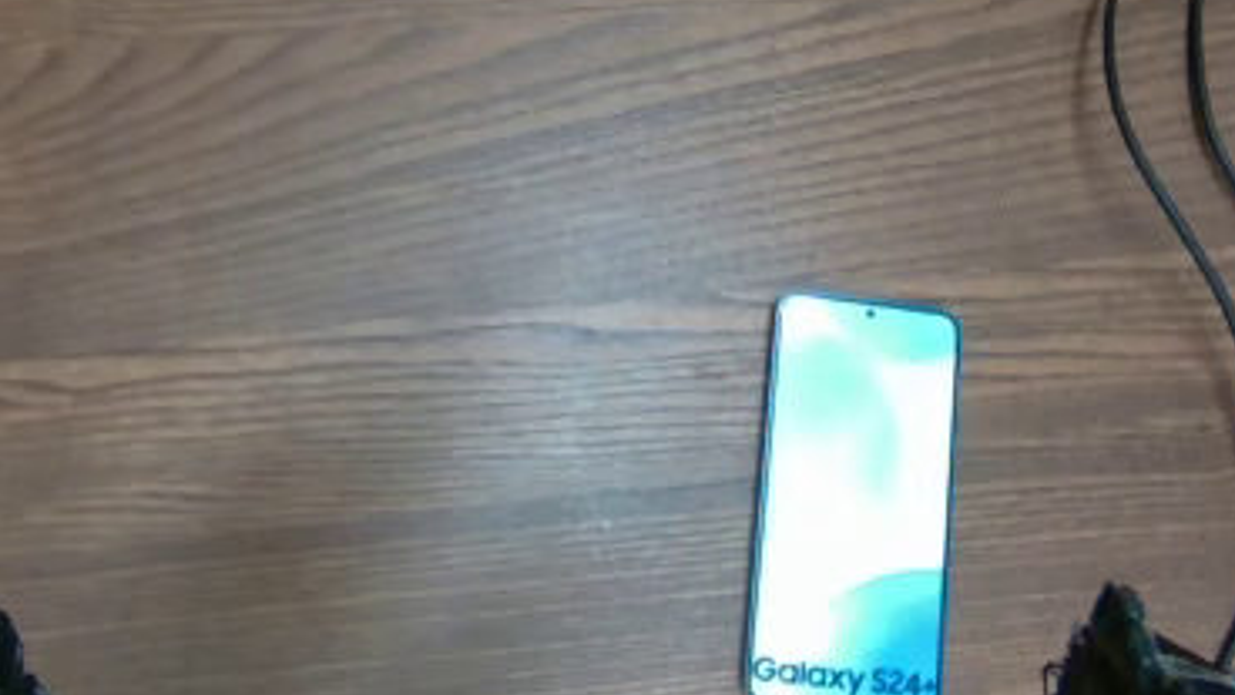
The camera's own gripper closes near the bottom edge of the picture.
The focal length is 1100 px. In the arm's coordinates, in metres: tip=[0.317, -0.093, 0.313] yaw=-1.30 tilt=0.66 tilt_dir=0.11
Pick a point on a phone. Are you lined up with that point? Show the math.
Phone: pixel (847, 609)
Spot straight below the gripper: (450, 539)
Offset right in the image ≈ 0.150 m
Offset up in the image ≈ -0.024 m
Image right, in the arm's axes = (cos(yaw), sin(yaw)) = (cos(-1.30), sin(-1.30)) = (0.267, -0.964)
Image up, in the arm's axes = (-sin(yaw), cos(yaw)) = (0.964, 0.267)
Move = offset right · image right + offset up · image up = 0.150 · (0.267, -0.964) + (-0.024) · (0.964, 0.267) = (0.017, -0.151) m
Goal = tip + move = (0.317, -0.093) + (0.017, -0.151) = (0.334, -0.244) m
Distance to move = √(0.017² + (-0.151)²) = 0.152 m
Lined up (within 0.02 m)? 0.152 ≥ 0.02, so no
